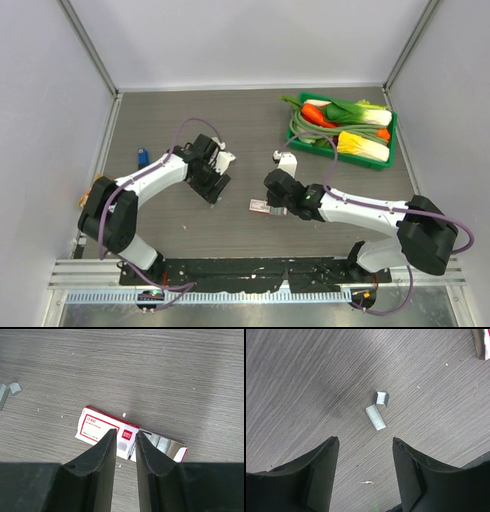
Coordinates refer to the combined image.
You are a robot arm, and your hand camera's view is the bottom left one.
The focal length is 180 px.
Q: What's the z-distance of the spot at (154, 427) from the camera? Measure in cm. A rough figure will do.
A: Close to 20 cm.
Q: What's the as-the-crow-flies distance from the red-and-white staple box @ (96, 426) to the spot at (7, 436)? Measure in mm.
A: It comes to 138 mm.
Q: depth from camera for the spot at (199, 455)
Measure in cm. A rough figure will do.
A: Somewhere near 20 cm.
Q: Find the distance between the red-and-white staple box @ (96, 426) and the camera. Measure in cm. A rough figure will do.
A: The red-and-white staple box @ (96, 426) sits about 21 cm away.
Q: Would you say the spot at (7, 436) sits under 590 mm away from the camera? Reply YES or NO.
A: YES
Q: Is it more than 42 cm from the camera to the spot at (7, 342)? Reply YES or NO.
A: NO
